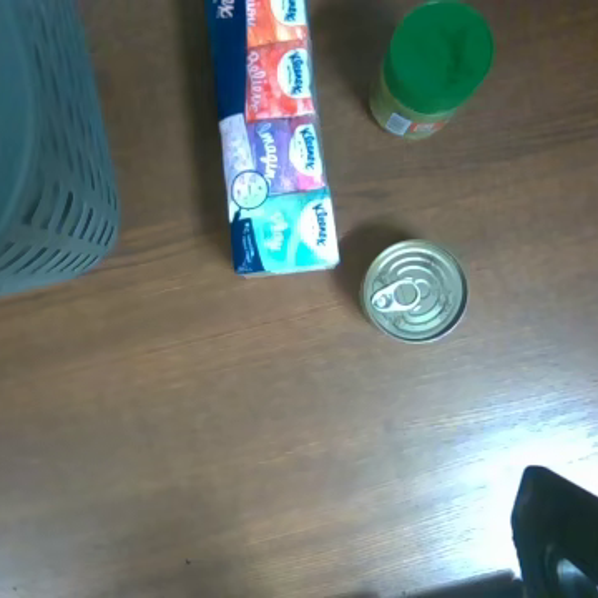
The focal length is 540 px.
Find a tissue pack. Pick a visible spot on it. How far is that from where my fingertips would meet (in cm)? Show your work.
Where the fingertips would meet: pixel (238, 495), depth ≈ 9.5 cm
Tissue pack: pixel (274, 142), depth ≈ 37.8 cm
Ahead = object depth − fingertip depth = 37.8 − 9.5 = 28.3 cm
Right of the fingertips ≈ 2.5 cm
Down from the fingertips ≈ -14.4 cm
Total distance = √(ahead² + right² + down²) = √(28.3² + 2.5² + (-14.4)²) = 31.9 cm
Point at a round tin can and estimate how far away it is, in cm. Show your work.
Pixel: (414, 291)
Edges: (369, 268), (463, 315)
Apparent size = √((463 − 369)² + (315 − 268)²) = 105 px
Real size ≈ 7.6 cm
Distance = focal length × real size ÷ apparent size = 540 × 7.6 ÷ 105 = 39.1 cm
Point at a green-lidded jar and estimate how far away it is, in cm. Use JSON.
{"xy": [436, 67], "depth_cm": 34.8}
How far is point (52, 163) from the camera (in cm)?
23.5
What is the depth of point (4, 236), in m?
0.16
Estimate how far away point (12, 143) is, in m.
0.16
